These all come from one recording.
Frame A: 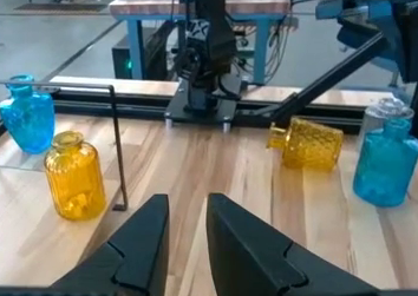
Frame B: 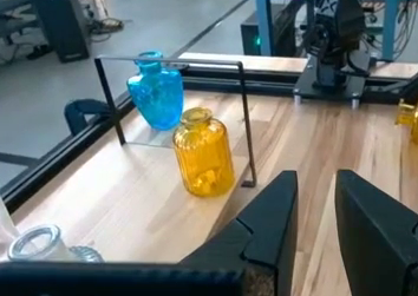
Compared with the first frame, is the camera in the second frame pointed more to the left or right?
Left.
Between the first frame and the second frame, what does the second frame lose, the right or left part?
Right.
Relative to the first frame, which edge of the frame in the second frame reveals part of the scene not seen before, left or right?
Left.
